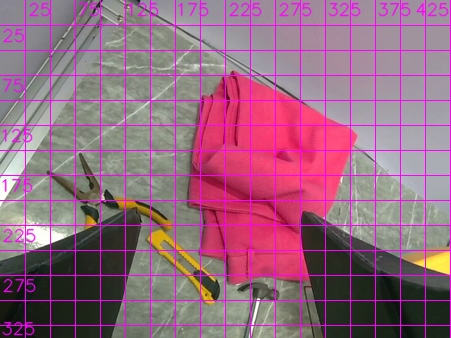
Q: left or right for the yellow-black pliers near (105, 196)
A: Left, that's it.
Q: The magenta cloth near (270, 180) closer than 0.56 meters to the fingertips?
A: Yes
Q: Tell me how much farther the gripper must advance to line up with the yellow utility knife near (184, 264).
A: 0.086 meters forward.
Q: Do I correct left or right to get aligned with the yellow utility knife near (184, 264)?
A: The yellow utility knife near (184, 264)? left.
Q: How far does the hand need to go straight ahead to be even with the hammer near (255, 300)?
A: About 0.059 meters.
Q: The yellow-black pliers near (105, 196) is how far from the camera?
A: 0.364 meters, roughly.
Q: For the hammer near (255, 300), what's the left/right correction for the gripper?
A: 0.042 meters right.
